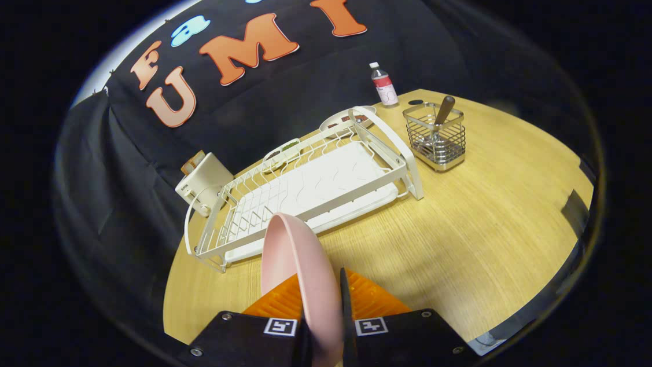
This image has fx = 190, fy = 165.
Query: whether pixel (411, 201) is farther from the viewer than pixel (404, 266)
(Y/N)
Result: Y
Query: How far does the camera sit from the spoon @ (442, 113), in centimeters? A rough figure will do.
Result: 20
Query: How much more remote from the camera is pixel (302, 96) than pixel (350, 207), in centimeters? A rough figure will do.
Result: 38
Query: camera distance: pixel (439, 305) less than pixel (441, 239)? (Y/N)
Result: Y
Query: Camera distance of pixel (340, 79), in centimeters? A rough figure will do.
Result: 64
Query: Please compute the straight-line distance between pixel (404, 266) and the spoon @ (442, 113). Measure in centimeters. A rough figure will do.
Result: 22
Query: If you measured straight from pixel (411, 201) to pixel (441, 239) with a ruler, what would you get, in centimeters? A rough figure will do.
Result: 9
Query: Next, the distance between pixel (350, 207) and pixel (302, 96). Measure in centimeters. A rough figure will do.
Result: 59
